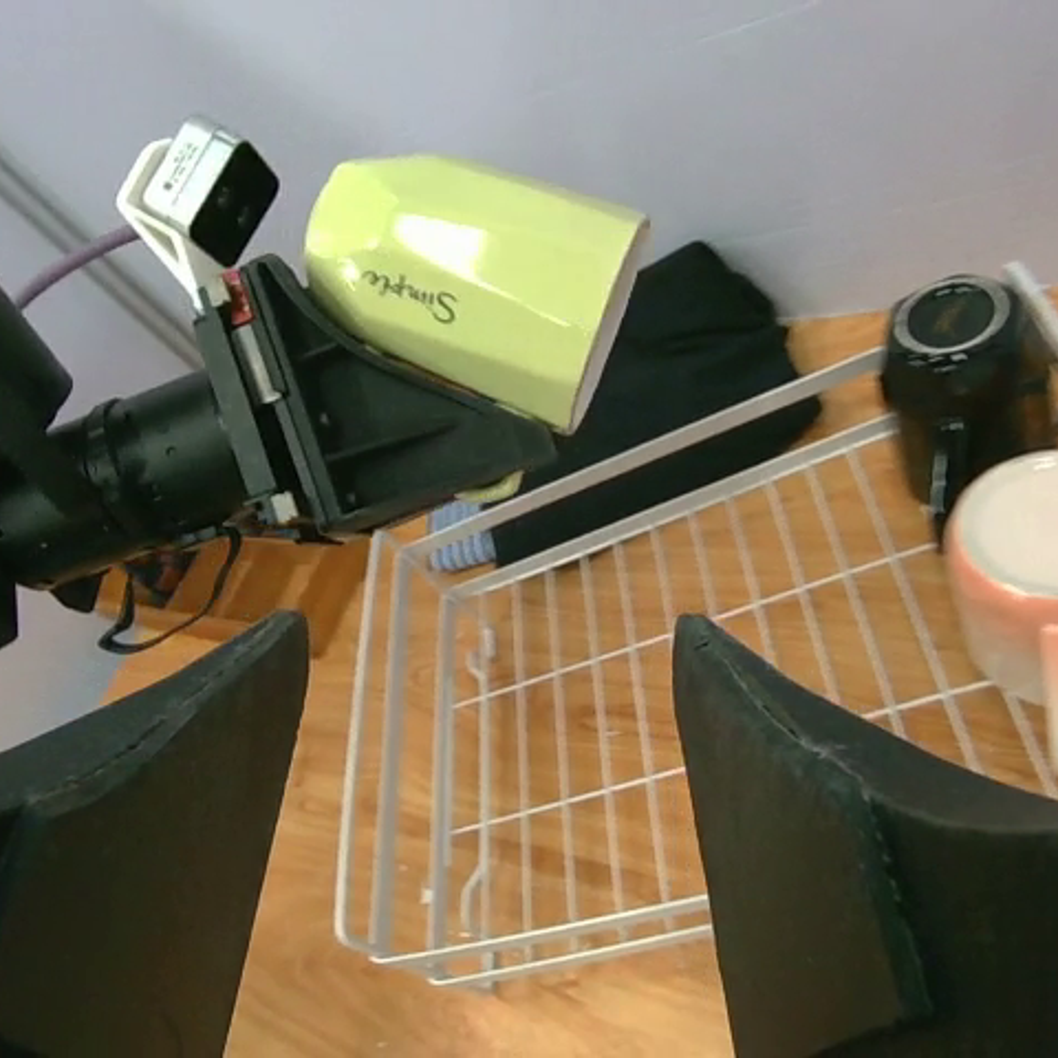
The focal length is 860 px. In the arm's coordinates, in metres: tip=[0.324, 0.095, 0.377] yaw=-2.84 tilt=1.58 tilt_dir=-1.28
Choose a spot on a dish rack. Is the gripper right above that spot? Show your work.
Dish rack: pixel (519, 843)
Where the gripper would land: (884, 1025)
Error right in the picture ≈ -0.192 m
Error up in the picture ≈ 0.119 m
Picture right, in the arm's axes = (cos(yaw), sin(yaw)) = (cos(-2.84), sin(-2.84)) = (-0.955, -0.297)
Picture up, in the arm's axes = (-sin(yaw), cos(yaw)) = (0.297, -0.955)
Move = error right × picture right + error up × picture up = -0.192 × (-0.955, -0.297) + 0.119 × (0.297, -0.955) = (0.219, -0.057) m
Target = tip + move = (0.324, 0.095) + (0.219, -0.057) = (0.543, 0.038) m
Length of the move = √(0.219² + (-0.057)²) = 0.226 m
Lined up (within 0.02 m)? 0.226 ≥ 0.02, so no
